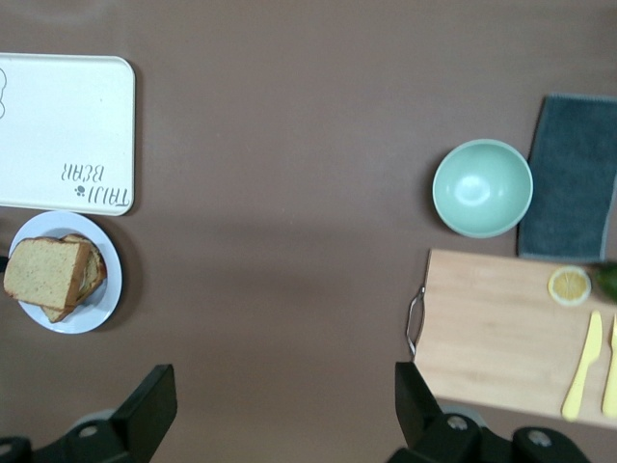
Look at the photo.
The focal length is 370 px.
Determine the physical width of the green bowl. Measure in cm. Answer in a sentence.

That'd be about 13.2 cm.

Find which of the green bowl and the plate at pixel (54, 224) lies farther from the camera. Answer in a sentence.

The plate is deeper.

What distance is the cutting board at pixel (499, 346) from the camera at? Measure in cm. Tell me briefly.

57.7 cm.

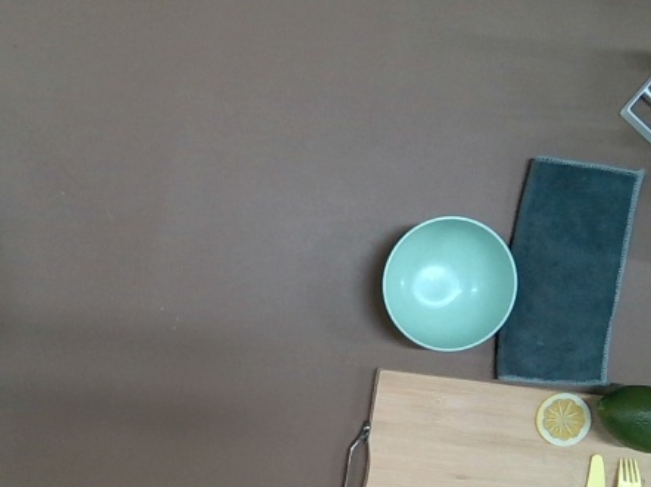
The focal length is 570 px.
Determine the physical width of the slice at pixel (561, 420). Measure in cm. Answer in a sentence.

That'd be about 5.8 cm.

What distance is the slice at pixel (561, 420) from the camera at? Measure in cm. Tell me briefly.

61.2 cm.

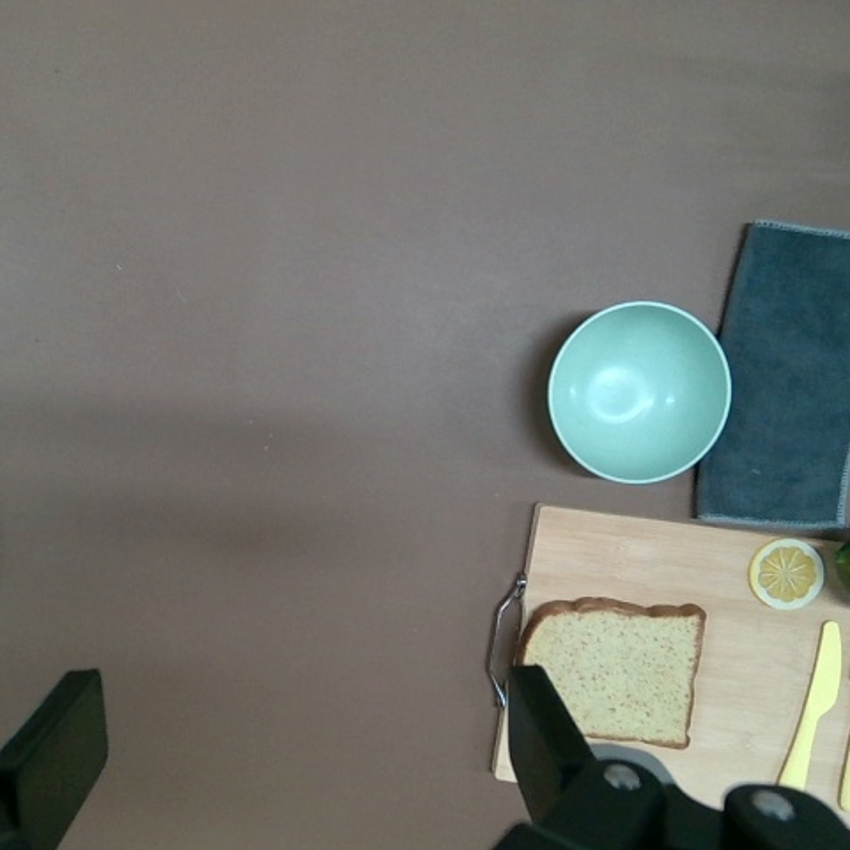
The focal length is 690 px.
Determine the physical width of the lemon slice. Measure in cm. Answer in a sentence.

That'd be about 6.1 cm.

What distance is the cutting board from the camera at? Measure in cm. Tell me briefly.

55.5 cm.

